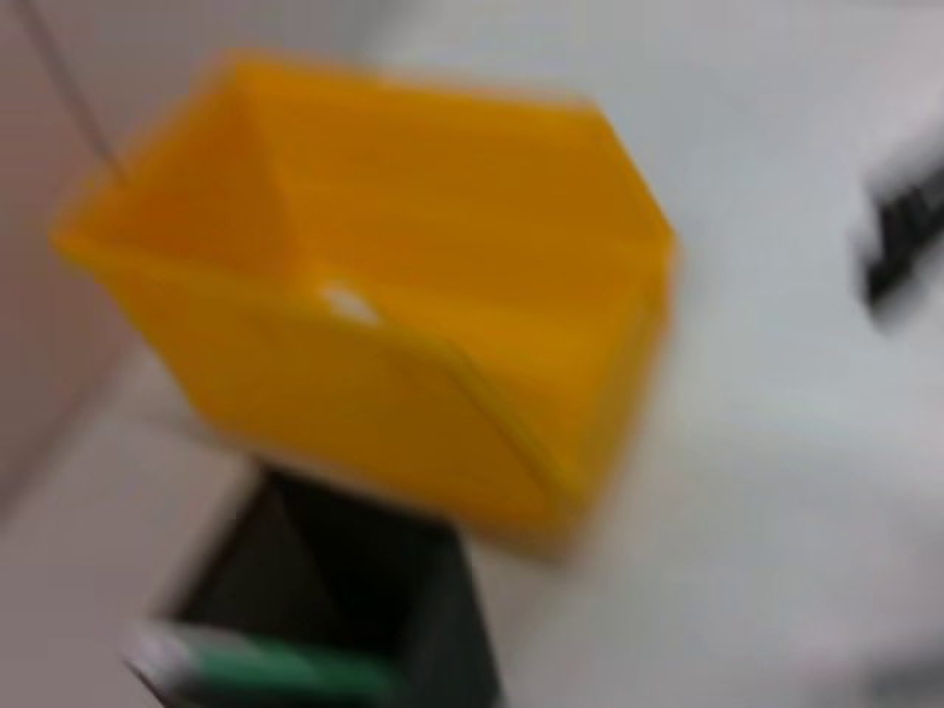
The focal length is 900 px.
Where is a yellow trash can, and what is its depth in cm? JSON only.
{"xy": [398, 283], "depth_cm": 47.9}
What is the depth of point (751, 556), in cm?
35.7
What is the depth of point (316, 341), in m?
0.330
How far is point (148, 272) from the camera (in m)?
0.342
